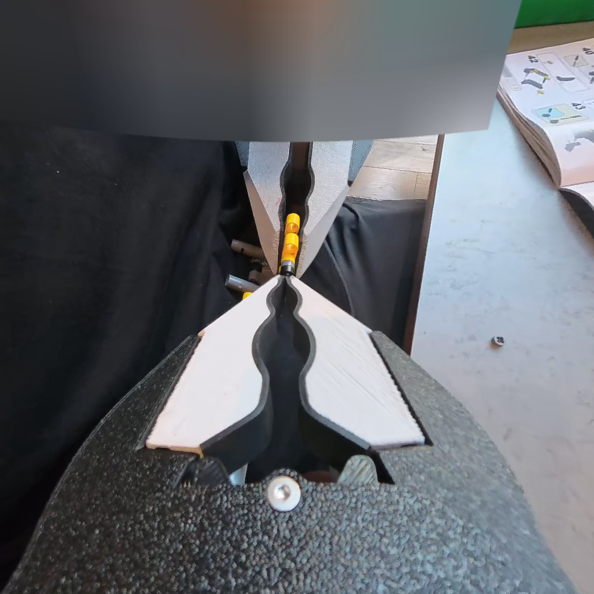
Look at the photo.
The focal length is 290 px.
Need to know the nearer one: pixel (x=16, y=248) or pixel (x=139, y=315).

Pixel (x=16, y=248)

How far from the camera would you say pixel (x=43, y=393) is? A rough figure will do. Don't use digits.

Ten centimetres

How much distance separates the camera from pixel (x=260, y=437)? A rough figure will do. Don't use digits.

Seven centimetres

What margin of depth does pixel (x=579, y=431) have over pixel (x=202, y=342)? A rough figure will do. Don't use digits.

Eight centimetres

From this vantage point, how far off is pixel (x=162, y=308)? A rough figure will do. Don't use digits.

Fifteen centimetres

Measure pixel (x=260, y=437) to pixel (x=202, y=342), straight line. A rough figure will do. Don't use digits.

Four centimetres

